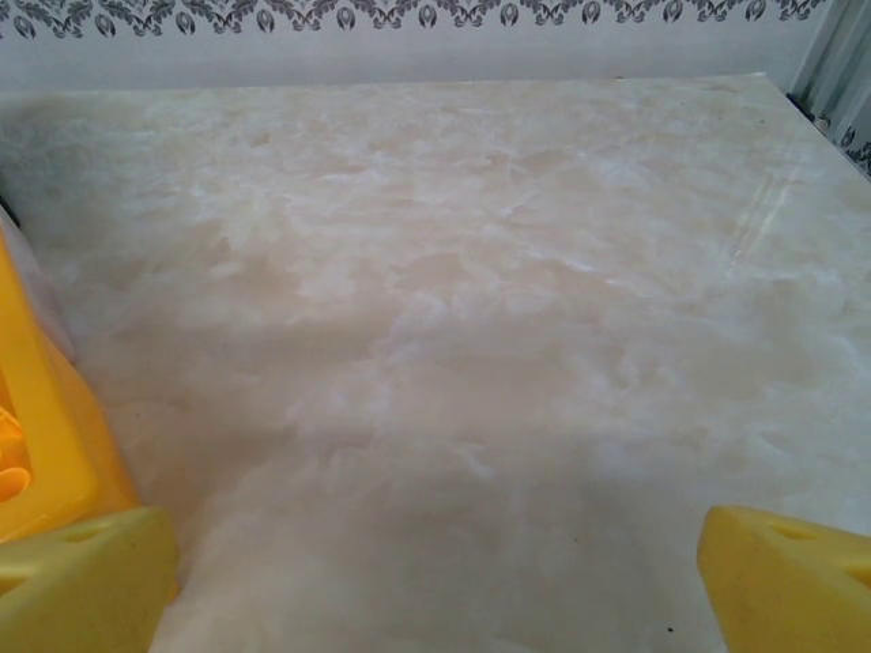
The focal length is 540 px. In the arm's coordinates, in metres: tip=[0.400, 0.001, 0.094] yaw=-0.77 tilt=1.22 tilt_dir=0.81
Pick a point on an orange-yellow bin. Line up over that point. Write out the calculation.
Orange-yellow bin: pixel (34, 436)
Spot straight below the gripper: below the image
Offset right in the image ≈ -0.086 m
Offset up in the image ≈ 0.024 m
Image right, in the arm's axes = (cos(yaw), sin(yaw)) = (cos(-0.77), sin(-0.77)) = (0.718, -0.696)
Image up, in the arm's axes = (-sin(yaw), cos(yaw)) = (0.696, 0.718)
Move = offset right · image right + offset up · image up = -0.086 · (0.718, -0.696) + 0.024 · (0.696, 0.718) = (-0.045, 0.077) m
Goal = tip + move = (0.400, 0.001) + (-0.045, 0.077) = (0.355, 0.078) m
Length of the move = √((-0.045)² + 0.077²) = 0.089 m
Already lined up (within 0.02 m)? 0.089 ≥ 0.02, so no
